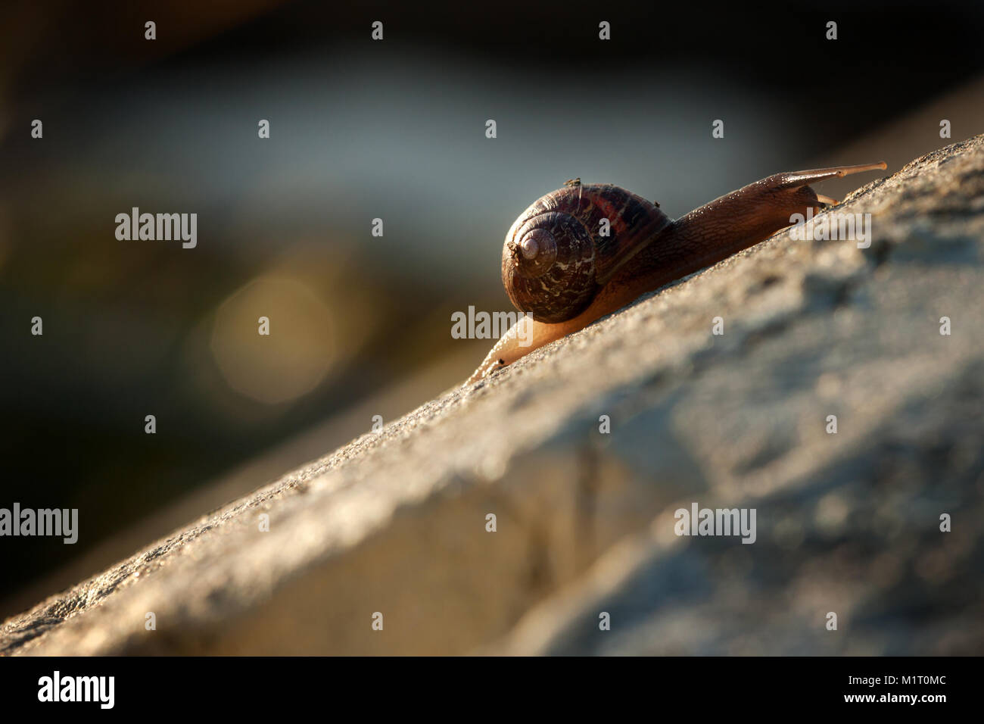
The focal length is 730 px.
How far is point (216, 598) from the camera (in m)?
0.069
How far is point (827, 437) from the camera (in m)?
0.061
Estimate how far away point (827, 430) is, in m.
0.061
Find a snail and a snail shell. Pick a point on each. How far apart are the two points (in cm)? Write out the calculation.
Snail: at (630, 251), depth ~ 12.9 cm
Snail shell: at (573, 248), depth ~ 12.5 cm
Offset across the image ~ 1.1 cm
Depth offset = 12.9 - 12.5 = 0.4 cm
Total distance = sqrt(offset across the image**2 + depth offset**2) = sqrt(1.1**2 + 0.4**2) = 1.2 cm
